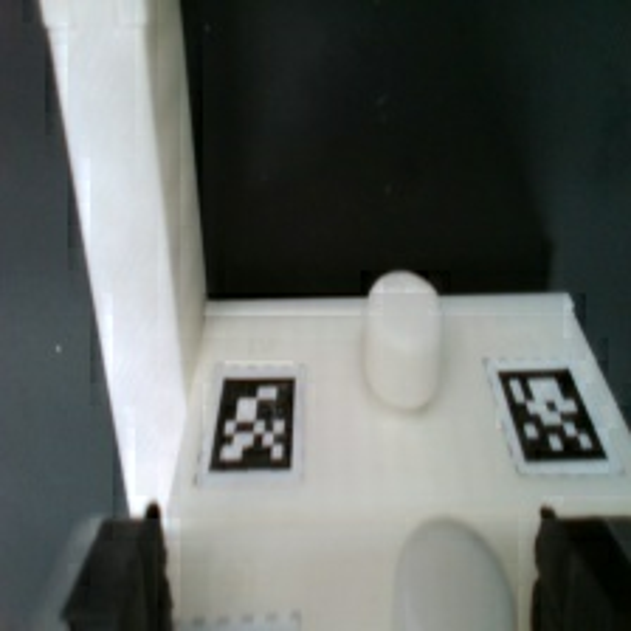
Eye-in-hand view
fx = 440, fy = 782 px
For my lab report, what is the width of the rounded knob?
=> ~0.8 inches
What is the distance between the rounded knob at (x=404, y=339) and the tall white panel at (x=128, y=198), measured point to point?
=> ~2.7 inches
